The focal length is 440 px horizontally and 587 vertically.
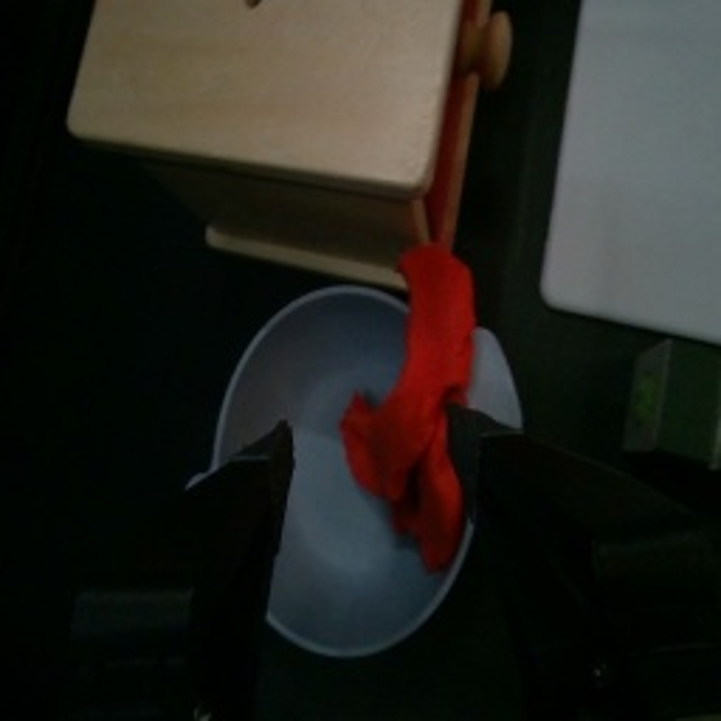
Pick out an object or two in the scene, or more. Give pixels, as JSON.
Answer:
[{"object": "pale bowl", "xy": [333, 536]}, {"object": "tan box", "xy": [277, 128]}]

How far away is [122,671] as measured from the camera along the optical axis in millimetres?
68

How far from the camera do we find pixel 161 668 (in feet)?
0.226

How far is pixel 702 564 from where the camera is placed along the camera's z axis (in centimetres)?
7.1

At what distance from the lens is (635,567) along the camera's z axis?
71 mm

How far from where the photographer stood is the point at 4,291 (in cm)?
33.1

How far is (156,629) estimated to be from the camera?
2.70 inches
